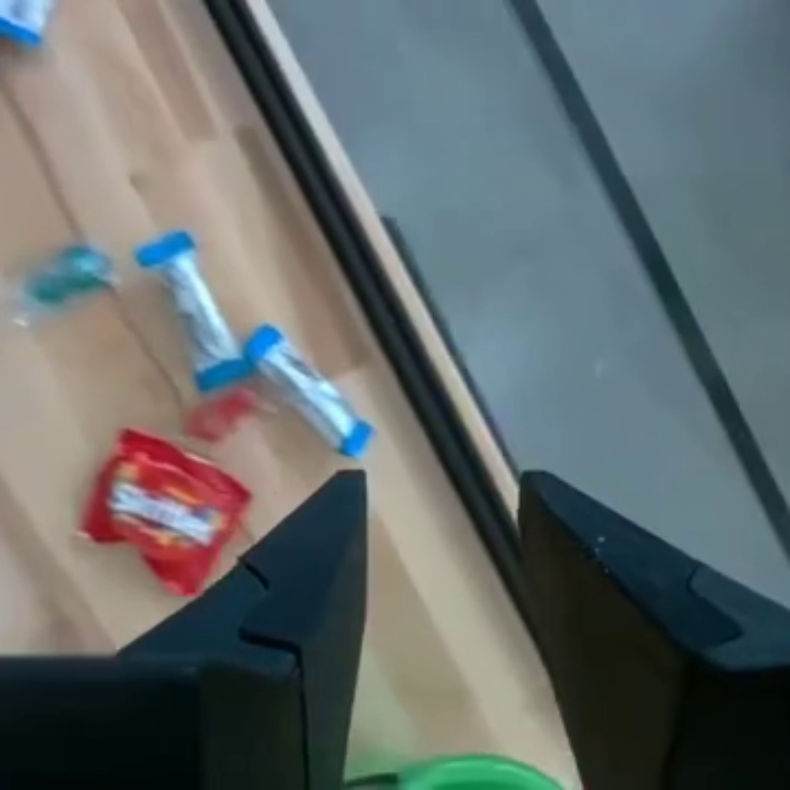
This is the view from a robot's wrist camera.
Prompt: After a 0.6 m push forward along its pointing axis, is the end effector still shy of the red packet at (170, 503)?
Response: No.

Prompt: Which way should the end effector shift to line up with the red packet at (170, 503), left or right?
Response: left

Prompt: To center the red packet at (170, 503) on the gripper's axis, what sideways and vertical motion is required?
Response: 0.130 m to the left / 0.136 m down.

